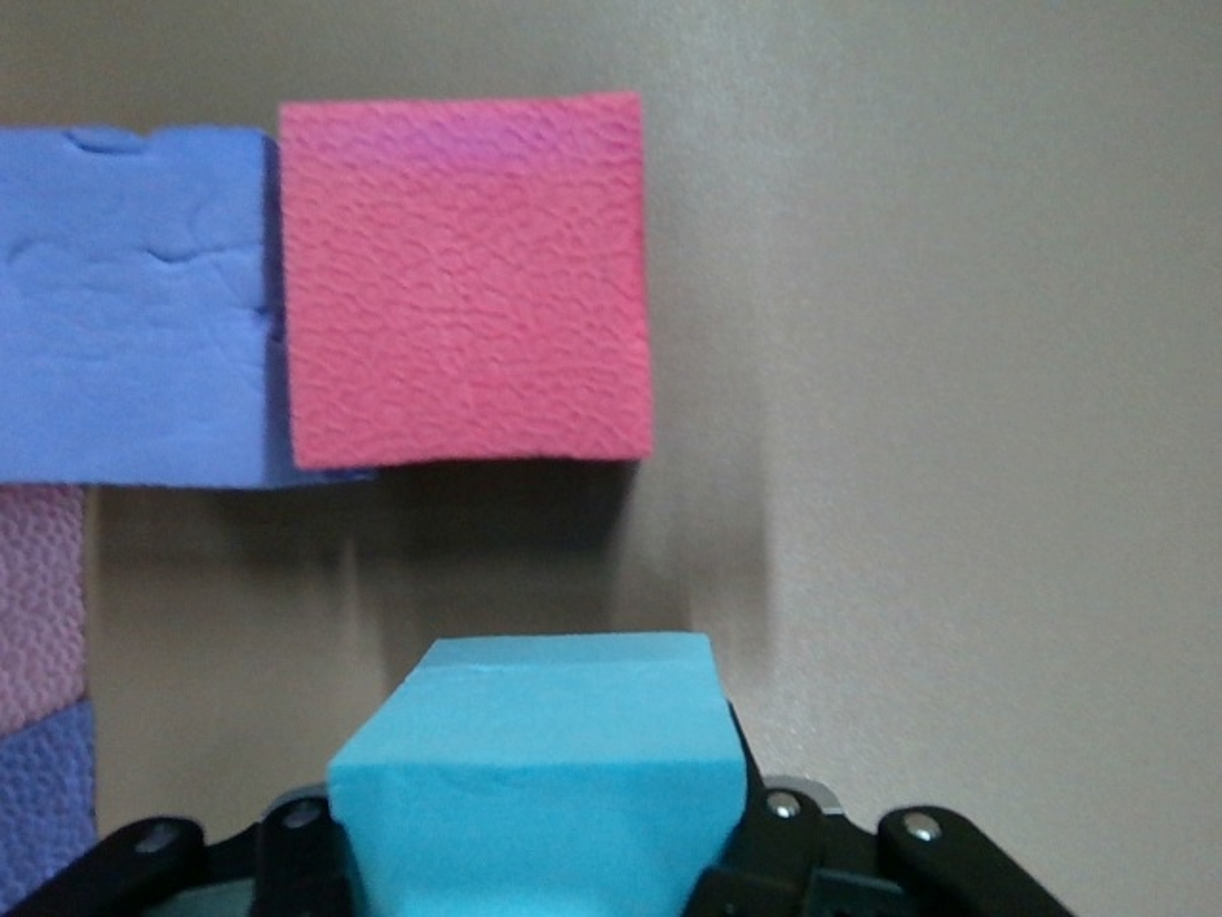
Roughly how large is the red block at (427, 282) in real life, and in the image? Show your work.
True size ≈ 6.1 cm
Opposite edges: (287, 287), (642, 276)
Apparent size = √((642 − 287)² + (287 − 276)²) = 355 px
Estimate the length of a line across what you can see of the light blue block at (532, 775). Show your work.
True size ≈ 5.7 cm
Opposite edges: (329, 775), (745, 775)
Apparent size = 745 − 329 = 416 px
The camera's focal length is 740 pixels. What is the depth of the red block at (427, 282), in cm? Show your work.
Depth = focal length × true size / apparent size = 740 × 6.1 / 355 = 12.7 cm
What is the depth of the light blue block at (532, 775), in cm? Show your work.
Depth = focal length × true size / apparent size = 740 × 5.7 / 416 = 10.1 cm
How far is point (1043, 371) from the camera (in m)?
0.177
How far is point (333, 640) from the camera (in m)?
0.181
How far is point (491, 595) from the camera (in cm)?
18.0
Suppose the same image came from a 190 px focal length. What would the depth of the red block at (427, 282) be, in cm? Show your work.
Depth = focal length × true size / apparent size = 190 × 6.1 / 355 = 3.3 cm
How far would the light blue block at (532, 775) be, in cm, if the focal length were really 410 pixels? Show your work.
Depth = focal length × true size / apparent size = 410 × 5.7 / 416 = 5.6 cm
